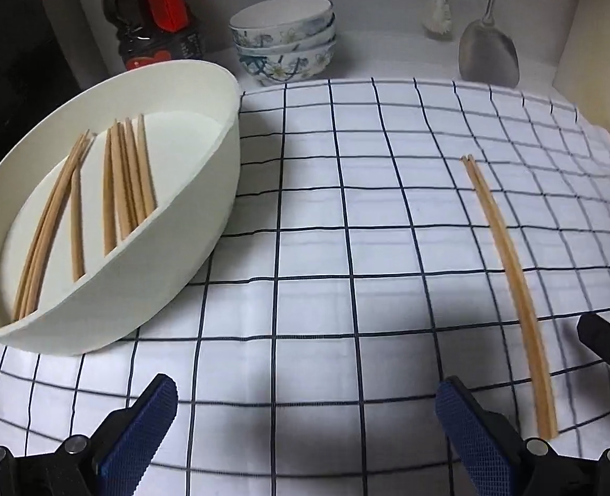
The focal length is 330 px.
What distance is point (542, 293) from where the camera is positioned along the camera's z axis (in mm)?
182

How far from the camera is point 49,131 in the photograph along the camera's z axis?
0.852 feet

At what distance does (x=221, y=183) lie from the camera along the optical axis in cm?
18.0

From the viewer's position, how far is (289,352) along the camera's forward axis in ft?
0.572

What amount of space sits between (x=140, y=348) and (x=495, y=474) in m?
0.198

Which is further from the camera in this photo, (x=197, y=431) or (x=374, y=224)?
(x=374, y=224)

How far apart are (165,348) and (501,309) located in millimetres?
214

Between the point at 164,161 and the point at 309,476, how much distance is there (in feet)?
0.827

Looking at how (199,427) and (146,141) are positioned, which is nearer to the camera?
(199,427)

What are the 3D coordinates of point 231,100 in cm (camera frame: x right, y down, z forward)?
(-5.3, -10.9, 21.5)

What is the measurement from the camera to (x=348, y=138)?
283 mm

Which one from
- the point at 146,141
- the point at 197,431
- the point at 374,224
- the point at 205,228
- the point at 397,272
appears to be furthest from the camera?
the point at 146,141

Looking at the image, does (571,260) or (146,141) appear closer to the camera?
(571,260)

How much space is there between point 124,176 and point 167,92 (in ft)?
0.355

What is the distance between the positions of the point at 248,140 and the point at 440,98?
207 mm

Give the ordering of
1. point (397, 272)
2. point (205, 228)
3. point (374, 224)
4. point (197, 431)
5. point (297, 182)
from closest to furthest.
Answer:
1. point (197, 431)
2. point (205, 228)
3. point (397, 272)
4. point (374, 224)
5. point (297, 182)

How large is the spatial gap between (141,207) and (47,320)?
0.385 feet

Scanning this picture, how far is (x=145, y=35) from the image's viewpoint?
26.5 cm

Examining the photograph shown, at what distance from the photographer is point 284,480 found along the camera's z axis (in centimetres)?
13.2

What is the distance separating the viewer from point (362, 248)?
213 millimetres

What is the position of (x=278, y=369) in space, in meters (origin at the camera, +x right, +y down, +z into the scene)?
(-0.015, 0.066, 0.168)

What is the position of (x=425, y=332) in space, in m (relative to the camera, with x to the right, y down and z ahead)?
(0.071, 0.048, 0.177)

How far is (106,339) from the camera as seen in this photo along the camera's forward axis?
0.531 feet
